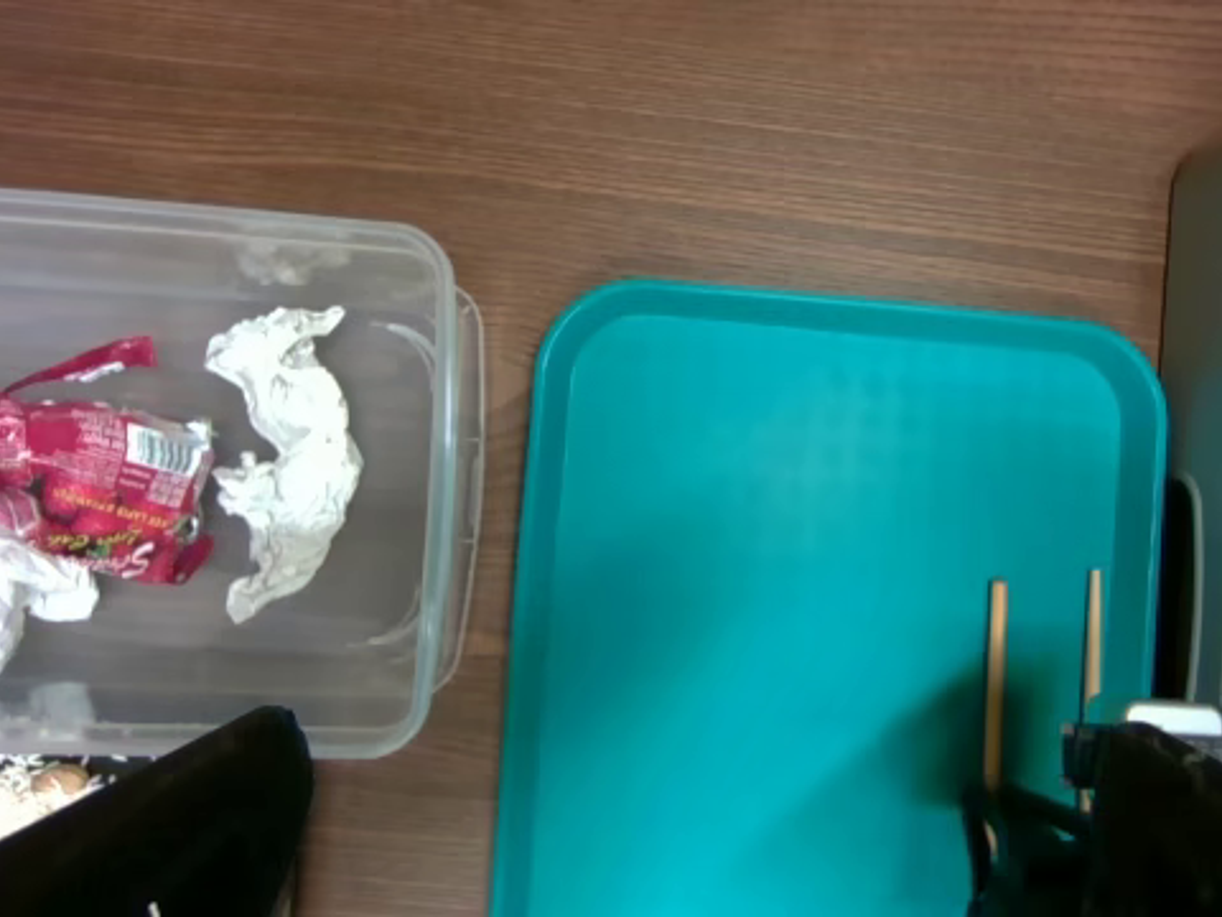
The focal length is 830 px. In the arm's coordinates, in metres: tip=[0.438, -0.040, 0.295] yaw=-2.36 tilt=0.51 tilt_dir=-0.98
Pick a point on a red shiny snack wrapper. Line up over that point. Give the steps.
Red shiny snack wrapper: pixel (82, 472)
Spot straight below the gripper: (637, 560)
Gap right in the picture ~ -0.236 m
Gap up in the picture ~ 0.039 m
Picture right, in the arm's axes = (cos(yaw), sin(yaw)) = (cos(-2.36), sin(-2.36)) = (-0.710, -0.704)
Picture up, in the arm's axes = (-sin(yaw), cos(yaw)) = (0.704, -0.710)
Move = gap right * picture right + gap up * picture up = -0.236 * (-0.710, -0.704) + 0.039 * (0.704, -0.710) = (0.195, 0.138) m
Target = tip + move = (0.438, -0.040) + (0.195, 0.138) = (0.633, 0.098) m
Distance to move = sqrt(0.195**2 + 0.138**2) = 0.239 m
Lined up already (within 0.02 m)? 0.239 >= 0.02, so no
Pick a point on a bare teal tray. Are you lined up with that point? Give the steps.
Bare teal tray: pixel (818, 457)
Spot straight below the gripper: (637, 560)
Gap right in the picture ~ 0.086 m
Gap up in the picture ~ 0.050 m
Picture right, in the arm's axes = (cos(yaw), sin(yaw)) = (cos(-2.36), sin(-2.36)) = (-0.710, -0.704)
Picture up, in the arm's axes = (-sin(yaw), cos(yaw)) = (0.704, -0.710)
Move = gap right * picture right + gap up * picture up = 0.086 * (-0.710, -0.704) + 0.050 * (0.704, -0.710) = (-0.026, -0.096) m
Target = tip + move = (0.438, -0.040) + (-0.026, -0.096) = (0.412, -0.136) m
Distance to move = sqrt((-0.026)**2 + (-0.096)**2) = 0.099 m
Lined up (within 0.02 m)? 0.099 >= 0.02, so no
